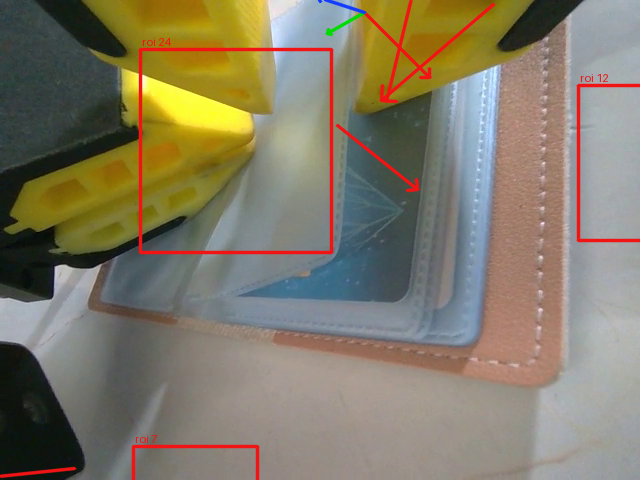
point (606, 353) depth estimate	0.06 metres
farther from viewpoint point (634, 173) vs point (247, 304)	point (247, 304)
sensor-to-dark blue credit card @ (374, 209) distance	0.09 metres
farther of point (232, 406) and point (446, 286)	point (232, 406)
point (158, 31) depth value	0.06 metres
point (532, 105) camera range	0.08 metres
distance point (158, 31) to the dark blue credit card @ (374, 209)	0.05 metres
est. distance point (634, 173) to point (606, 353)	0.03 metres
